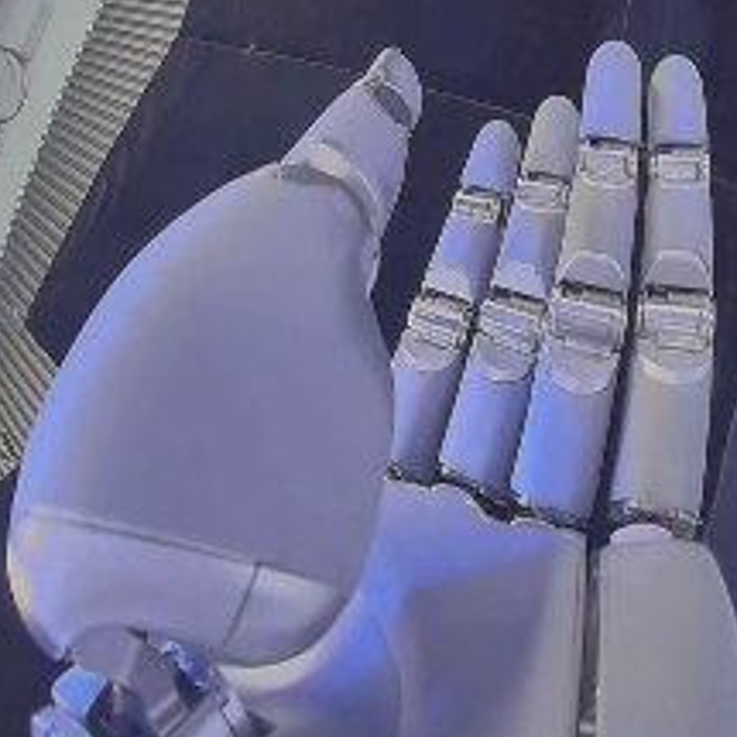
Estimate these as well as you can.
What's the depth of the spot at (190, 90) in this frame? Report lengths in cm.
90.5cm

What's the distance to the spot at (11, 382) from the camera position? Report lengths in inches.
42.0in

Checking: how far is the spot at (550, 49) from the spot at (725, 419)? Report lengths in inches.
20.7in

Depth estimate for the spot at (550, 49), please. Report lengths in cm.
64.5cm

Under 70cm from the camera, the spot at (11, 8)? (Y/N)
N

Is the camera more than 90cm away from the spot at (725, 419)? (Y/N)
N

